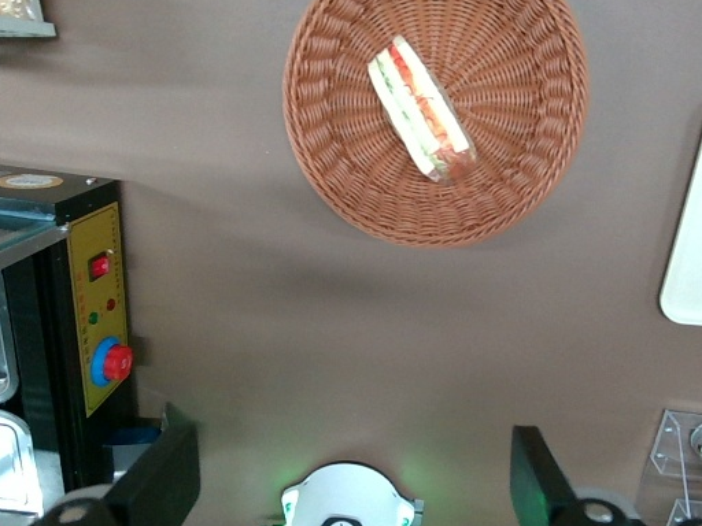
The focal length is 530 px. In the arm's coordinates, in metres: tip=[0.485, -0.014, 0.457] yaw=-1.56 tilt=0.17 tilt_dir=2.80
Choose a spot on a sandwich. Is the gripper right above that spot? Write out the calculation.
Sandwich: pixel (422, 108)
Where the gripper would land: (408, 180)
Gap right in the image ≈ 0.016 m
Gap up in the image ≈ 0.080 m
Image right, in the arm's axes = (cos(yaw), sin(yaw)) = (cos(-1.56), sin(-1.56)) = (0.011, -1.000)
Image up, in the arm's axes = (-sin(yaw), cos(yaw)) = (1.000, 0.011)
Move = gap right * image right + gap up * image up = 0.016 * (0.011, -1.000) + 0.080 * (1.000, 0.011) = (0.080, -0.015) m
Goal = tip + move = (0.485, -0.014) + (0.080, -0.015) = (0.565, -0.029) m
Distance to move = sqrt(0.080^2 + (-0.015)^2) = 0.081 m
Lined up (within 0.02 m)? 0.081 >= 0.02, so no
